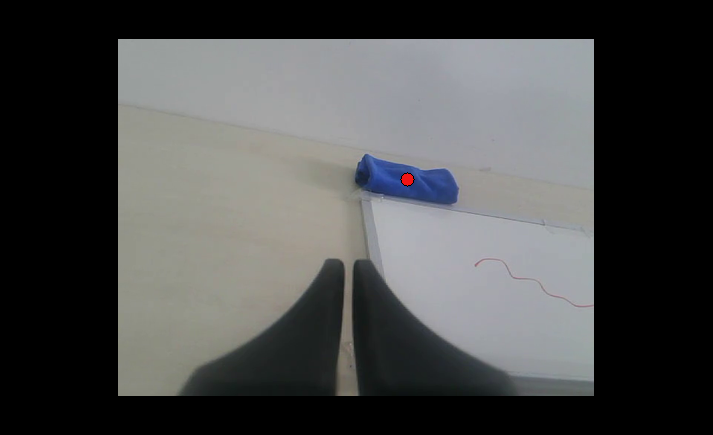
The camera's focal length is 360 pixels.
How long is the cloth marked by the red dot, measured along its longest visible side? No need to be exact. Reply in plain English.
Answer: The longest measurement of the cloth marked by the red dot is around 6 in.
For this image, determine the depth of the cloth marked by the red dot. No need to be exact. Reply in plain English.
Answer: From the lens, the cloth marked by the red dot is about 22 in away.
